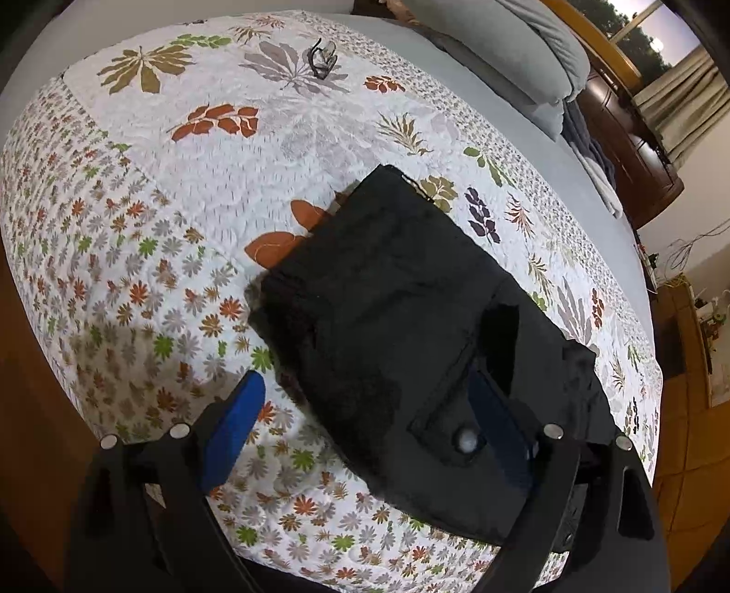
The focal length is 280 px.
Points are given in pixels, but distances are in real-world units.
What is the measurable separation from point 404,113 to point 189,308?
1.274 ft

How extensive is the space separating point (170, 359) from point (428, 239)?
6.99 inches

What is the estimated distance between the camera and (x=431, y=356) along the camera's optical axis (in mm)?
159

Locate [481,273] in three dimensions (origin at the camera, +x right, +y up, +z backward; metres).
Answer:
(0.086, 0.017, -0.196)

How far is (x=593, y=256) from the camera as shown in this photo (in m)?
0.540

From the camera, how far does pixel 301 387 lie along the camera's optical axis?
0.147 metres

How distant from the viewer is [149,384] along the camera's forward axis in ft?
0.391

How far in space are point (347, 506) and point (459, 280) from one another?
0.538ft

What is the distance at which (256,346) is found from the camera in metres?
0.152

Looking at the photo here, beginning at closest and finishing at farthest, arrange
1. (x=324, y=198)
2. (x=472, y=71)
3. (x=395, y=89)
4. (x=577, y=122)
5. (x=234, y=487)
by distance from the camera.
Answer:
(x=234, y=487) < (x=324, y=198) < (x=395, y=89) < (x=472, y=71) < (x=577, y=122)

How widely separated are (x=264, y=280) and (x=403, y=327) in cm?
8.0

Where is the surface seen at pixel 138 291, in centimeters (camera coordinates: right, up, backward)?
(-13.3, 0.3, -12.8)

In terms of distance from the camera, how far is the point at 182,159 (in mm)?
163

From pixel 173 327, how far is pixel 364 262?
117mm

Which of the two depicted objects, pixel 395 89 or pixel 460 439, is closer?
pixel 460 439

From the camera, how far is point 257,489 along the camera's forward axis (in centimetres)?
12.4

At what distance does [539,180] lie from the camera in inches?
21.14

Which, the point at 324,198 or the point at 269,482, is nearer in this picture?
the point at 269,482

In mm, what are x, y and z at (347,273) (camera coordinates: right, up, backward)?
(-10, 13, -155)

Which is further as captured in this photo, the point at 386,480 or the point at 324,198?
the point at 324,198

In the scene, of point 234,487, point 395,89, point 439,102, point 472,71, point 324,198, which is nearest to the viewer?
point 234,487

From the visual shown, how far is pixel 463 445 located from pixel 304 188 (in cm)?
21.2

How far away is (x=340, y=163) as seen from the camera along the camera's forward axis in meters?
0.240
